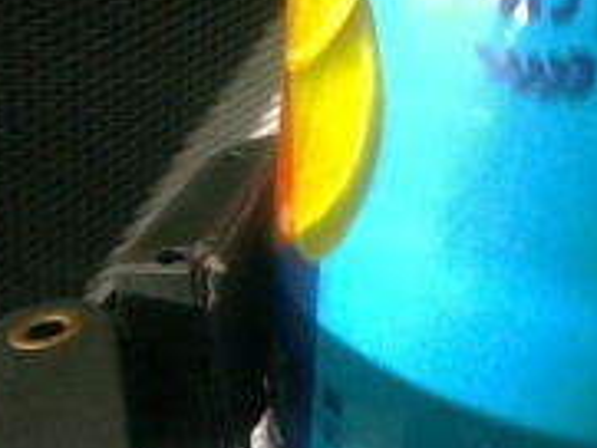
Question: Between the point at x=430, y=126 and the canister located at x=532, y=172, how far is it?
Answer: 9 mm.

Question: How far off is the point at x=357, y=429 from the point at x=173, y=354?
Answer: 19 mm.

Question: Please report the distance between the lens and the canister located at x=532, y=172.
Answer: 52 mm.

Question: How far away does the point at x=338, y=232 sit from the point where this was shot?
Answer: 63 mm.

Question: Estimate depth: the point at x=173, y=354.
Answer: 72 mm.

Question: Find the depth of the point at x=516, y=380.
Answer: 57 mm.

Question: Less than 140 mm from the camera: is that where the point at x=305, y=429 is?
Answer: Yes.

